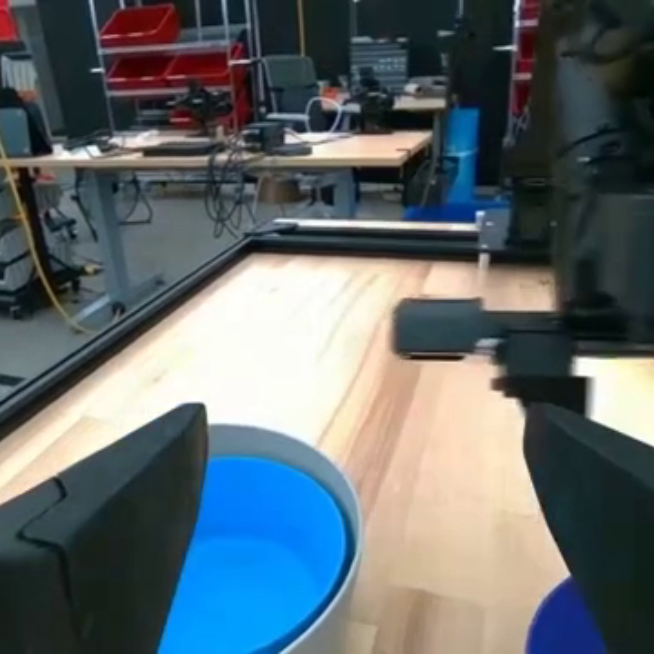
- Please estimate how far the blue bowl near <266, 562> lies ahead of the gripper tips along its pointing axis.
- about 14.0 centimetres
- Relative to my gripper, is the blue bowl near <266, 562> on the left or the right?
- left
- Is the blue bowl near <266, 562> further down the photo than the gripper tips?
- yes
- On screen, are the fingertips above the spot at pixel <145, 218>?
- no
